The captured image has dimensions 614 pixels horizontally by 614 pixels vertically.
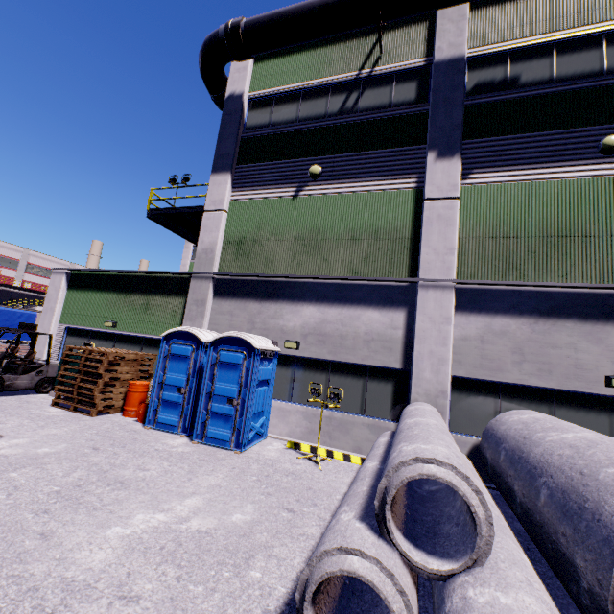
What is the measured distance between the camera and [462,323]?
8.38m

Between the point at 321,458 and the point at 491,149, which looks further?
the point at 491,149

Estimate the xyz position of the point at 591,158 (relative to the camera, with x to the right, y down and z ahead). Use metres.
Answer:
(7.51, -3.92, 8.11)

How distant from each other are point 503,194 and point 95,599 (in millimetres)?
11249

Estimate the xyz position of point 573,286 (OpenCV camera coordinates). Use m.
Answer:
(6.53, -0.51, 7.54)

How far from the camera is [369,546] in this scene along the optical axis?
283 centimetres

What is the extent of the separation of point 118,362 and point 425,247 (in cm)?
1016

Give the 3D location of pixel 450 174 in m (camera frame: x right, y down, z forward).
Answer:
(4.23, -3.92, 9.05)

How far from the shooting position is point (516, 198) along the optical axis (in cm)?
853

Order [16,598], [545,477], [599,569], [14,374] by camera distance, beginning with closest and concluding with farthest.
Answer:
[599,569], [16,598], [545,477], [14,374]

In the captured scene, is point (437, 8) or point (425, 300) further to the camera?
point (437, 8)

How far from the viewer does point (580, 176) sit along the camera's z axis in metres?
8.12

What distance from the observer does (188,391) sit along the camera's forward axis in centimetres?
868

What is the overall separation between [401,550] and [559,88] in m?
12.0

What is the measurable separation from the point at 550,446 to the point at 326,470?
14.7 feet

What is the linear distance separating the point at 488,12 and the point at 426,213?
7060 millimetres

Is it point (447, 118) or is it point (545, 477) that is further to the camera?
point (447, 118)

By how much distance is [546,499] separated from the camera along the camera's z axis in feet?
12.5

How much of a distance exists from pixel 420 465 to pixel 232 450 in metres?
6.02

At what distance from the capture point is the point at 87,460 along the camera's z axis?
6.17 meters

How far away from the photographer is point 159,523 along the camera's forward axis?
4.38 m

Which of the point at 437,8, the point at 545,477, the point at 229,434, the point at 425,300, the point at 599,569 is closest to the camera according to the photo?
the point at 599,569

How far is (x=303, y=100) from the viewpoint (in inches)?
463
